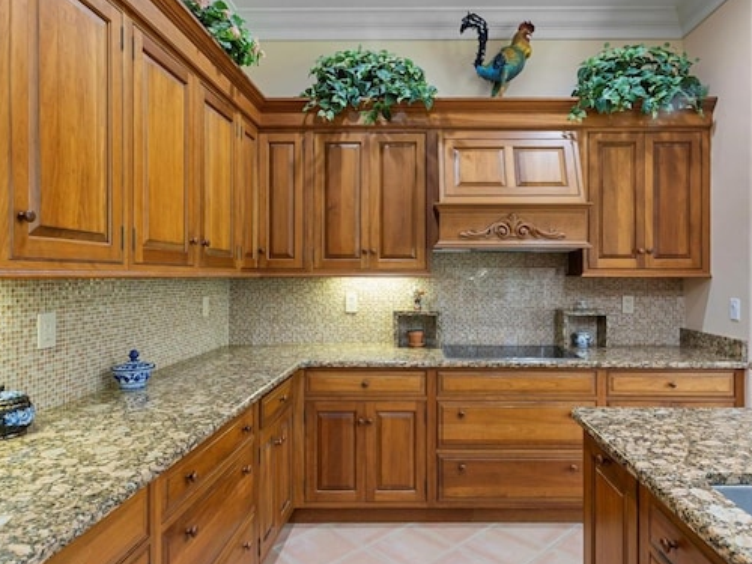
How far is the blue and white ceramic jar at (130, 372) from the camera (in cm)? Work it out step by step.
Opposite edges: (144, 360), (119, 389)
Real size: about 15.5 cm
Size in pixels = sqrt((144 - 119)^2 + (389 - 360)^2) = 38 px
Focal length: about 460 px
Depth = focal length * real size / size in pixels = 460 * 15.5 / 38 = 187.6 cm
